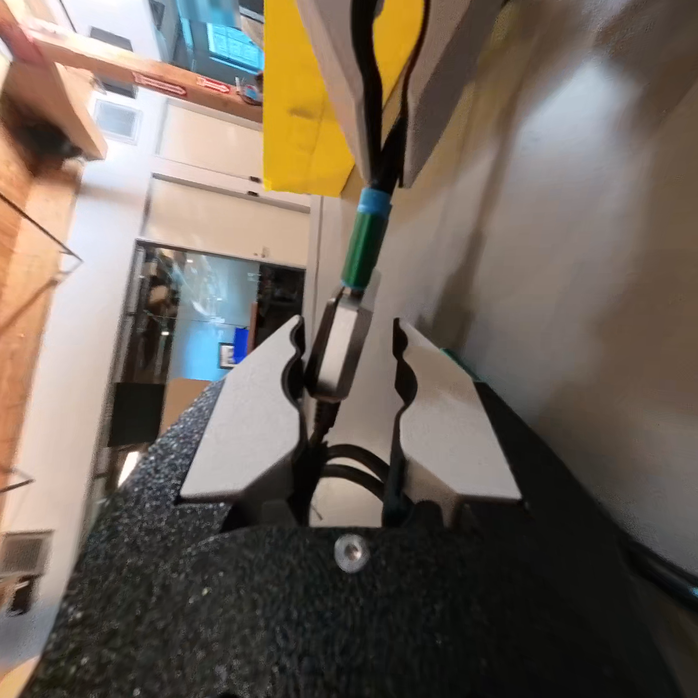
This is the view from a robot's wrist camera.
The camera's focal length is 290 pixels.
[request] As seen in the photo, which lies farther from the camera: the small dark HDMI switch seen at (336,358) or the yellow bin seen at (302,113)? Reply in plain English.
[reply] Of the small dark HDMI switch seen at (336,358) and the yellow bin seen at (302,113), the one farther from the camera is the yellow bin.
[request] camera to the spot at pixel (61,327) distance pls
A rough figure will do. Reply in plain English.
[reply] The camera sees the spot at pixel (61,327) at a depth of 3.3 meters.
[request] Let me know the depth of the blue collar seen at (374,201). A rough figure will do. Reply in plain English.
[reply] Relative to the camera, the blue collar seen at (374,201) sits at a depth of 0.1 meters.
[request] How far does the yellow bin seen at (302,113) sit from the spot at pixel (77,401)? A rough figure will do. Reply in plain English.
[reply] The yellow bin seen at (302,113) lies at a distance from the spot at pixel (77,401) of about 4.2 meters.
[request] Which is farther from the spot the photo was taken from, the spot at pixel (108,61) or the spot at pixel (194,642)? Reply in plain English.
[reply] Of the spot at pixel (108,61) and the spot at pixel (194,642), the camera is farther from the spot at pixel (108,61).
